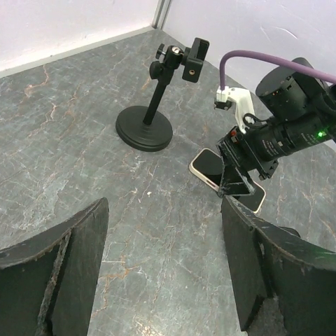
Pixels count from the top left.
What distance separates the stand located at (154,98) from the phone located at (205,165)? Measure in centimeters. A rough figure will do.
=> 16 cm
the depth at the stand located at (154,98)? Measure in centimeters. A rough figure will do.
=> 48 cm
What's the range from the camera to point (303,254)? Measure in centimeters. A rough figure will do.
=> 7 cm
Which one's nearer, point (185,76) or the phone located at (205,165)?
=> point (185,76)
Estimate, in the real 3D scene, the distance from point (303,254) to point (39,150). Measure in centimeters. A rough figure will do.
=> 44 cm
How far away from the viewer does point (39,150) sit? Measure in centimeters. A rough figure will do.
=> 44 cm
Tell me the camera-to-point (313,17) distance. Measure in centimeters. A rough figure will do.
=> 65 cm
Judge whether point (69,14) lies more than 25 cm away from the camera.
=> yes
